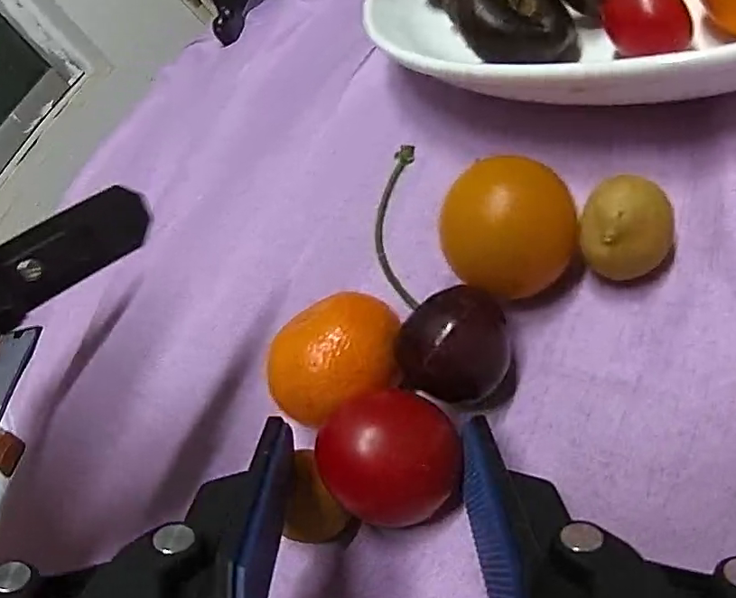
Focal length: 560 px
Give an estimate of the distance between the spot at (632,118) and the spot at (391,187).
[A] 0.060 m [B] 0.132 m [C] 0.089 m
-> [C]
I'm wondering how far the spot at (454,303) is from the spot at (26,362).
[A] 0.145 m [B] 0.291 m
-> [B]
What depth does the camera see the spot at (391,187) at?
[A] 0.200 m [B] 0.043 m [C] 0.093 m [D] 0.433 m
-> [A]
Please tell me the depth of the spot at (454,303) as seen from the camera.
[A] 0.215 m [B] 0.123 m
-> [B]
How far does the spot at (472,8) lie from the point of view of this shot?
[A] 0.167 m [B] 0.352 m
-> [A]
